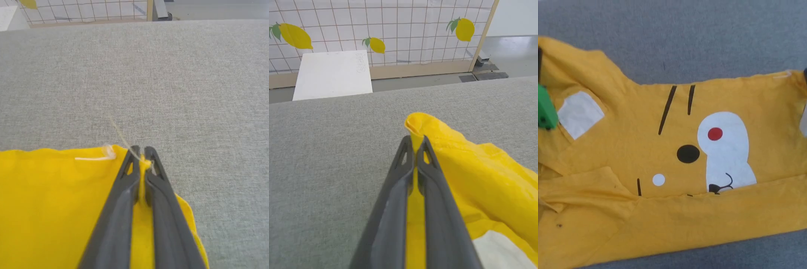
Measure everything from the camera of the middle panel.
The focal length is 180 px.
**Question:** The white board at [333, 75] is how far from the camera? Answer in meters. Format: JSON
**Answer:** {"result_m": 0.586}

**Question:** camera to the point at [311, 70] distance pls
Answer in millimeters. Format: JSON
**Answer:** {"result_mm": 595}

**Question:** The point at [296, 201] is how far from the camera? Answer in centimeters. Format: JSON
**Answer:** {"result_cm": 15.3}

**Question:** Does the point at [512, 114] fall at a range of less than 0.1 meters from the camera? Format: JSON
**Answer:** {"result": false}

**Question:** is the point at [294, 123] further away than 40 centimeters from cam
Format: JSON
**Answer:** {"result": false}

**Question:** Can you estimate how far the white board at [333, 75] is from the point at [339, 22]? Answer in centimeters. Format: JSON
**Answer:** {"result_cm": 17.2}

